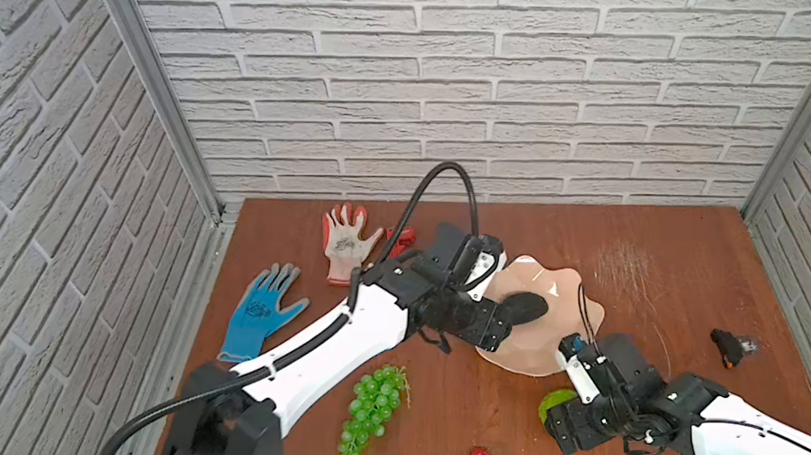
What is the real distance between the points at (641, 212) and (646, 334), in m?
0.337
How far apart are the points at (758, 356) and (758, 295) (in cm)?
14.7
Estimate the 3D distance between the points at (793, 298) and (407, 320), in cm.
91.0
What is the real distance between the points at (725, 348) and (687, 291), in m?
0.144
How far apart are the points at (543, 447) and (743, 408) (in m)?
0.392
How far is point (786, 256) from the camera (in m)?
1.174
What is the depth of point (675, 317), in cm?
107.8
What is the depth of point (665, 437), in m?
0.593
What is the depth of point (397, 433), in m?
0.916
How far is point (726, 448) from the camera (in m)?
0.555
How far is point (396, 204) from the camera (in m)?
1.273
